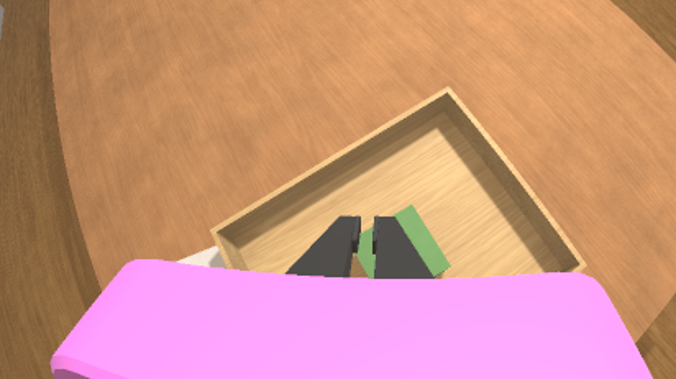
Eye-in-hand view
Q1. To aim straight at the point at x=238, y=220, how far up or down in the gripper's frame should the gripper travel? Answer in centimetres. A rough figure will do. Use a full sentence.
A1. The gripper's vertical error to the point at x=238, y=220, expressed in its own frame, is 12 centimetres down.

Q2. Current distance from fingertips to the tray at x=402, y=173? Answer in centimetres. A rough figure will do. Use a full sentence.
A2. The gap from the gripper tips to the tray is around 26 centimetres.

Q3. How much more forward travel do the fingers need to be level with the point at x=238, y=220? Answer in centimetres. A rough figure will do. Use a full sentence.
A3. Counting only the direction the gripper points, the point at x=238, y=220 is ahead of the jaw tips by 18 centimetres.

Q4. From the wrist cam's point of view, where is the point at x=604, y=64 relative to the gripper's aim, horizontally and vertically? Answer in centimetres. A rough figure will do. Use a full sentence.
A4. The alignment correction needed for the point at x=604, y=64 in the gripper's own frame is 29 centimetres to the right and 1 centimetre up.

